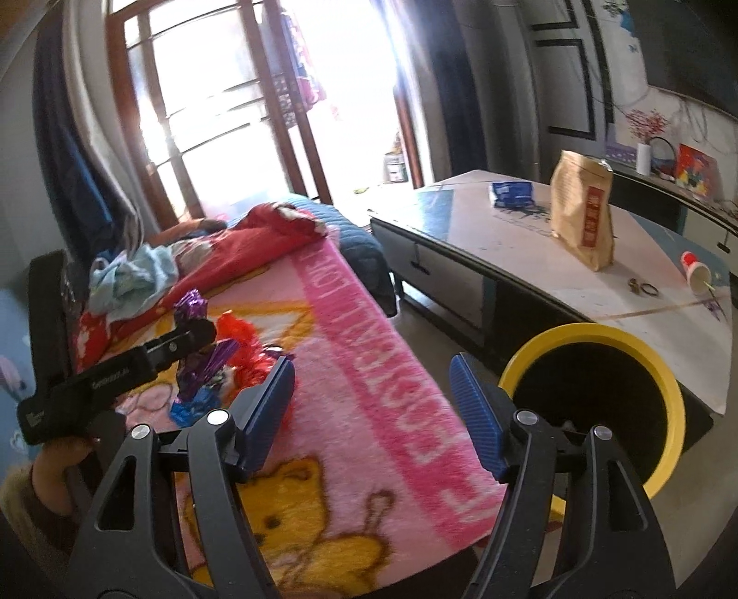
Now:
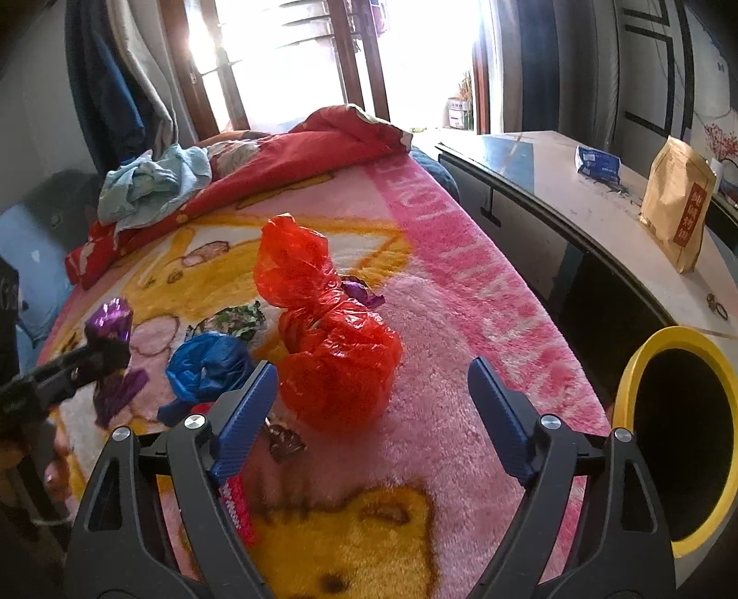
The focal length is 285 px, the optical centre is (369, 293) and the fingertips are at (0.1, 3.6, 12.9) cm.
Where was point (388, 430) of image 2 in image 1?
[295, 428]
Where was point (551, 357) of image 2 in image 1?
[400, 375]
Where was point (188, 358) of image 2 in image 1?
[182, 403]
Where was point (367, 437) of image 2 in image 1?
[283, 434]
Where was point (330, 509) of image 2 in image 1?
[265, 476]
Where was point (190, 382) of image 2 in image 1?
[186, 416]
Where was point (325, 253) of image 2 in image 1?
[253, 333]
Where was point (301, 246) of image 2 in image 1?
[239, 330]
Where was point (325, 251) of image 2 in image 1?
[253, 331]
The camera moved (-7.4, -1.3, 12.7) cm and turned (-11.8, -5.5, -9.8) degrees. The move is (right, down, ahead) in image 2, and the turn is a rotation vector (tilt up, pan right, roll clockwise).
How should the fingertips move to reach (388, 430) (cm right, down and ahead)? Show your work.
Match in image 1: (295, 428)
Lens distortion: too large to triangulate
Depth ≈ 15.1 cm
Right of the camera ≈ 1.1 cm
Down from the camera ≈ 7.9 cm
From the fingertips = (right, down, depth) − fingertips = (1.1, 7.9, 15.1) − (0.1, 3.6, 12.9) = (1.0, 4.3, 2.2) cm
Would closing now pinch that exact spot? no
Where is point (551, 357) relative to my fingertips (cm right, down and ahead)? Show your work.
Match in image 1: (400, 375)
Lens distortion: too large to triangulate
Depth ≈ 16.1 cm
Right of the camera ≈ 12.4 cm
Down from the camera ≈ 4.4 cm
From the fingertips = (right, down, depth) − fingertips = (12.4, 4.4, 16.1) − (0.1, 3.6, 12.9) = (12.3, 0.8, 3.2) cm
Would closing now pinch that exact spot? no
